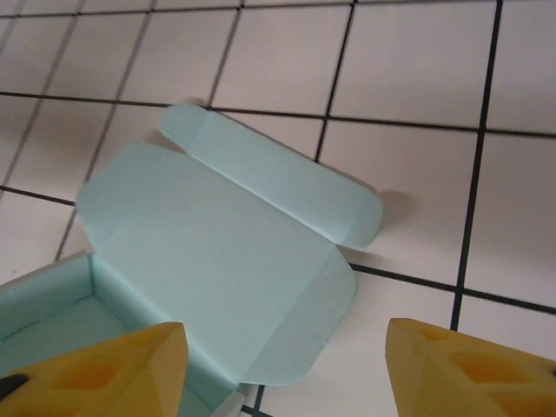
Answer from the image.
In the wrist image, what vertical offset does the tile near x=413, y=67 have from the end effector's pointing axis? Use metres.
up by 0.06
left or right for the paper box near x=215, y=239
left
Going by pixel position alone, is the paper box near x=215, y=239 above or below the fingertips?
above
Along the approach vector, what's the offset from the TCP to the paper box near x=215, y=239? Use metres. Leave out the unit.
0.14
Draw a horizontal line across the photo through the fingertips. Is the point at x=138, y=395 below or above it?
below
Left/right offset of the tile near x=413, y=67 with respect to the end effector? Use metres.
right by 0.09
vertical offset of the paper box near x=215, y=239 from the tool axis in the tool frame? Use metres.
down by 0.06
